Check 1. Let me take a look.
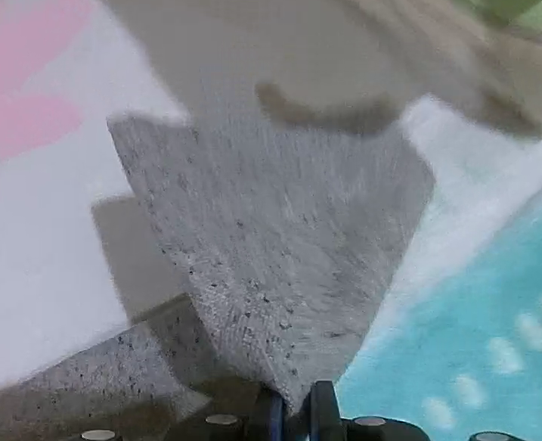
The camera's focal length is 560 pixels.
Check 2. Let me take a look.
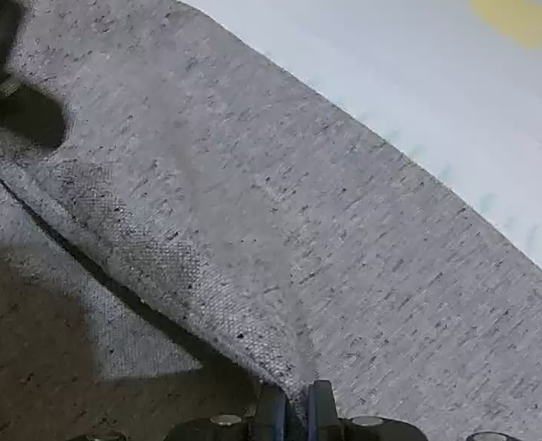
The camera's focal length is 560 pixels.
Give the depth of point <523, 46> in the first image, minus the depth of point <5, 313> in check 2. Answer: 39 millimetres
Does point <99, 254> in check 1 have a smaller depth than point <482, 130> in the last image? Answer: yep
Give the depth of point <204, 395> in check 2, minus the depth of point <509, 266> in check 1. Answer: -46 millimetres
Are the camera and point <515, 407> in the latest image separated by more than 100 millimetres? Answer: yep
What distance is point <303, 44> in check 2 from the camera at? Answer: 367 millimetres
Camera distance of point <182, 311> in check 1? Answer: 224 millimetres
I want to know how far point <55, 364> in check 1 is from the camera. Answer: 222 millimetres
